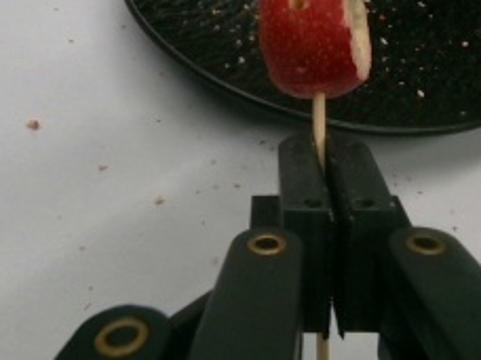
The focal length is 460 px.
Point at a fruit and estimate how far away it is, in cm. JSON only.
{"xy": [313, 22], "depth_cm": 8.8}
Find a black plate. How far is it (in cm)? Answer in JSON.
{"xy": [463, 24], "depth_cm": 22.5}
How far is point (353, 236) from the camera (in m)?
0.077
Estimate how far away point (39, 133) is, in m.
0.164
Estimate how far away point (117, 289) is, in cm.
13.4
